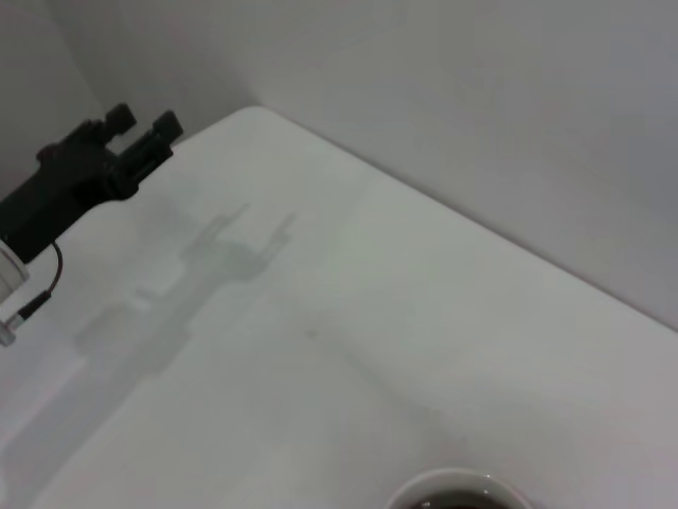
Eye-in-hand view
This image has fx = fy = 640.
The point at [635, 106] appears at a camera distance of 34 centimetres.
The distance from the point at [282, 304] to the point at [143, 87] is 72 centimetres.
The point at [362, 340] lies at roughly 48 centimetres from the camera.
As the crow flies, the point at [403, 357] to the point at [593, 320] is 13 centimetres.
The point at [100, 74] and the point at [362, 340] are 103 centimetres apart.
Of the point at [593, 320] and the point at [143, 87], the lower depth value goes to the point at [593, 320].
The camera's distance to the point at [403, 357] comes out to 46 centimetres.
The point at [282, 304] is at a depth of 52 centimetres.
